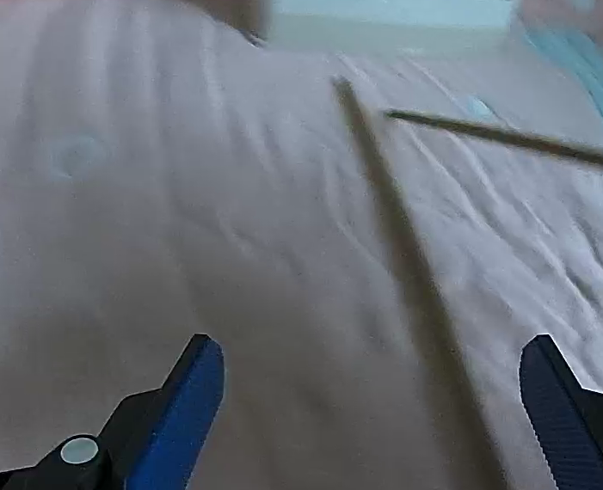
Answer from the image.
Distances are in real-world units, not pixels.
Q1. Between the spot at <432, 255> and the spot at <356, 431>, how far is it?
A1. 8.4 cm

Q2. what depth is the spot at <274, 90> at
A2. 27.7 cm

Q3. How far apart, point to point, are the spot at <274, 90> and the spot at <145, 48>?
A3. 8.6 cm

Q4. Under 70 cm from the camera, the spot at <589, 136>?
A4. yes

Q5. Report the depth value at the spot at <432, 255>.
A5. 21.2 cm

